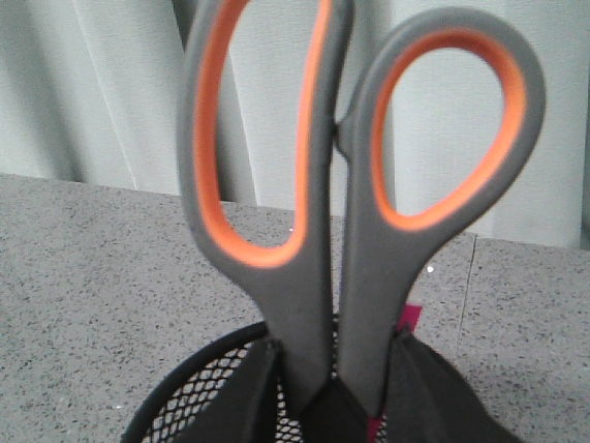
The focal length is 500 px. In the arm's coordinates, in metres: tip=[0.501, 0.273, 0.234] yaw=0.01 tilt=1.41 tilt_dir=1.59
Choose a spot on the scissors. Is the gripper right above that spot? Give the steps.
Scissors: pixel (311, 260)
Where the gripper would land: (337, 375)
Error right in the picture ~ -0.002 m
Error up in the picture ~ -0.003 m
Picture right, in the arm's axes = (cos(yaw), sin(yaw)) = (cos(0.01), sin(0.01)) = (1.000, 0.010)
Picture up, in the arm's axes = (-sin(yaw), cos(yaw)) = (-0.010, 1.000)
Move = error right * picture right + error up * picture up = -0.002 * (1.000, 0.010) + (-0.003) * (-0.010, 1.000) = (-0.002, -0.003) m
Target = tip + move = (0.501, 0.273) + (-0.002, -0.003) = (0.499, 0.270) m
Distance to move = sqrt((-0.002)**2 + (-0.003)**2) = 0.004 m
Lined up (within 0.02 m)? 0.004 < 0.02, so yes
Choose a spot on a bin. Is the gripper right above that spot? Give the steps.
Bin: pixel (146, 424)
Where the gripper would land: (337, 375)
Error right in the picture ~ -0.047 m
Error up in the picture ~ -0.001 m
Picture right, in the arm's axes = (cos(yaw), sin(yaw)) = (cos(0.01), sin(0.01)) = (1.000, 0.010)
Picture up, in the arm's axes = (-sin(yaw), cos(yaw)) = (-0.010, 1.000)
Move = error right * picture right + error up * picture up = -0.047 * (1.000, 0.010) + (-0.001) * (-0.010, 1.000) = (-0.047, -0.001) m
Target = tip + move = (0.501, 0.273) + (-0.047, -0.001) = (0.454, 0.272) m
Distance to move = sqrt((-0.047)**2 + (-0.001)**2) = 0.047 m
Lined up (within 0.02 m)? 0.047 >= 0.02, so no
